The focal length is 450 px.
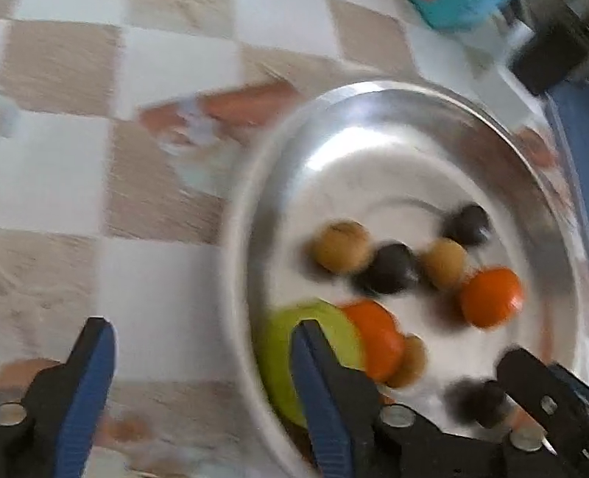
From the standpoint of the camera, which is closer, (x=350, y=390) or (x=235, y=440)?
(x=350, y=390)

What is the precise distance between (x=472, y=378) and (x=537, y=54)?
223mm

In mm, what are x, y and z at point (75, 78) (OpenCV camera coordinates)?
(-108, -82, 199)

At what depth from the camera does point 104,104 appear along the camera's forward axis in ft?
0.660

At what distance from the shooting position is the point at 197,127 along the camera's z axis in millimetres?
217

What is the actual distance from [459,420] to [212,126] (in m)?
0.207

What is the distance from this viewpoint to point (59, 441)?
0.221 ft

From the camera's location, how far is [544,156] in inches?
13.15

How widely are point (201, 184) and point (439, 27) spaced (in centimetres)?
24.8

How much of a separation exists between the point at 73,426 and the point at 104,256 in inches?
4.65

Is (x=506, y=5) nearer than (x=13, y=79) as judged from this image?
No

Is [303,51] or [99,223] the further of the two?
[303,51]

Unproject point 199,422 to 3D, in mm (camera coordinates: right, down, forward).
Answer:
(-37, 78, 178)

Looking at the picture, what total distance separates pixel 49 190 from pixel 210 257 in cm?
8.0

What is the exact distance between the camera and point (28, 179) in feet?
0.580

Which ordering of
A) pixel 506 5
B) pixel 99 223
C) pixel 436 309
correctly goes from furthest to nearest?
pixel 506 5, pixel 436 309, pixel 99 223

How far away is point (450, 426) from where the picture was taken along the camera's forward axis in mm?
224

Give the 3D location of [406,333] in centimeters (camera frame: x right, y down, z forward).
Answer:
(5.9, 4.9, 22.8)

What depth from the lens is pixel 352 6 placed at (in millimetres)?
293

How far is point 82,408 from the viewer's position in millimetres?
81

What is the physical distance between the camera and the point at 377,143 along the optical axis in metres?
0.258

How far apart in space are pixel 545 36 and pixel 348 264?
224 mm

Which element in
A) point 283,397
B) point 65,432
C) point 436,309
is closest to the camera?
point 65,432
